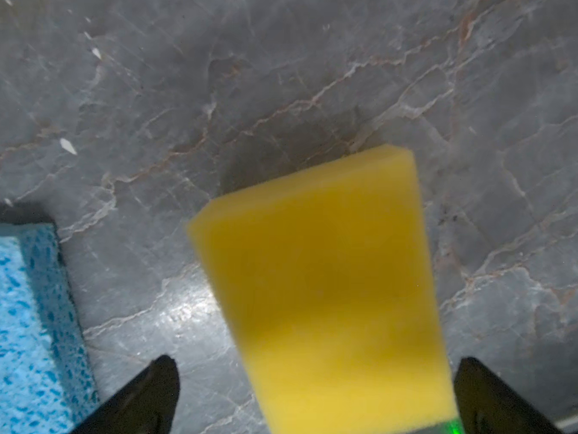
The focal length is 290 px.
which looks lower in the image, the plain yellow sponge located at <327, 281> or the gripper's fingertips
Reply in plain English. In the image, the gripper's fingertips appear lower than the plain yellow sponge located at <327, 281>.
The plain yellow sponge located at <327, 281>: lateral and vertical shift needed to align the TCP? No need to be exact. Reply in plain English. 0 centimeters to the right and 3 centimeters up in the tool frame.
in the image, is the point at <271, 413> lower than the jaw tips Yes.
